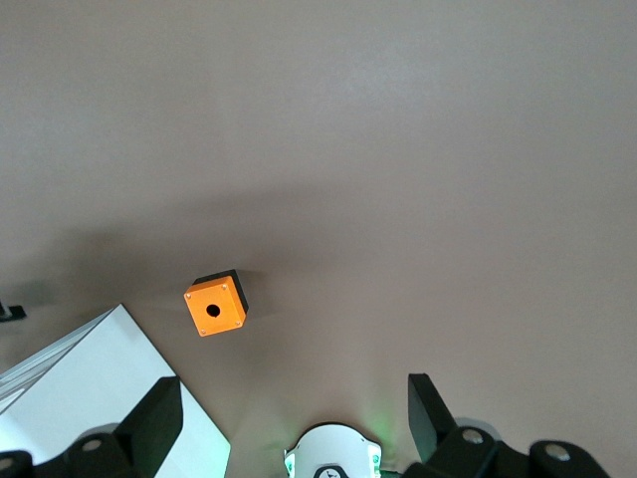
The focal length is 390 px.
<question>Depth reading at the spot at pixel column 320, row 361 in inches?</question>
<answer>27.6 inches.</answer>
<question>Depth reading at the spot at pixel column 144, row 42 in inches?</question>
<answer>21.5 inches.</answer>
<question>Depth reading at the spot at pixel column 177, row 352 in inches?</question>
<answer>27.3 inches.</answer>
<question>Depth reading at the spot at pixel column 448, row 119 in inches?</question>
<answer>22.8 inches.</answer>
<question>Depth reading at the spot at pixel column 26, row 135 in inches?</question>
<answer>23.0 inches.</answer>
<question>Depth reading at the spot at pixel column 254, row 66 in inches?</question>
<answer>21.9 inches.</answer>
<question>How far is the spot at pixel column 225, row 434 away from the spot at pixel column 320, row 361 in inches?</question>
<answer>9.9 inches.</answer>
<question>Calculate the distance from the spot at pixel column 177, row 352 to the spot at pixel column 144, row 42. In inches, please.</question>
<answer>20.0 inches.</answer>
